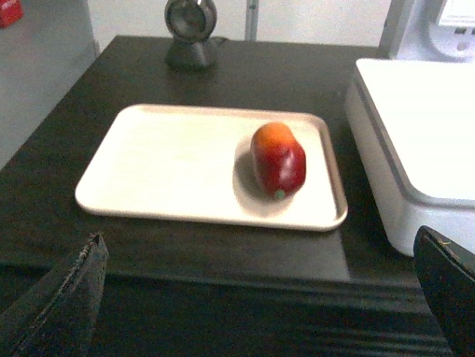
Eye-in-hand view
Prompt: Verify: width of the dark red mango > 3.7 in? (yes/no)
Response: No.

Prompt: i need the depth for the round black scanner
(in inches) Number only.
Response: 26.1

Prompt: For the beige tray and the dark red mango, which is farther from the camera?
Response: beige tray

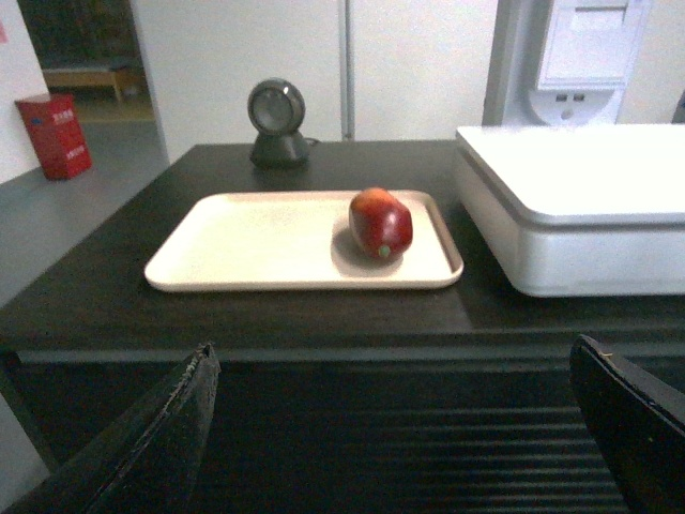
Prompt: i need the depth for the dark red mango
(in inches) Number only.
Response: 15.8

Prompt: For the round black scanner and the beige tray, which is farther from the camera?
Response: round black scanner

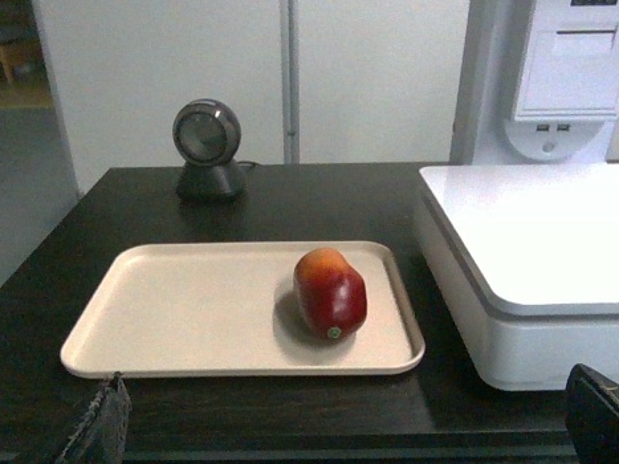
Prompt: i need the depth for the dark red mango
(in inches) Number only.
Response: 17.2

Prompt: For the round black barcode scanner and the beige tray, which is farther from the camera?
Response: round black barcode scanner

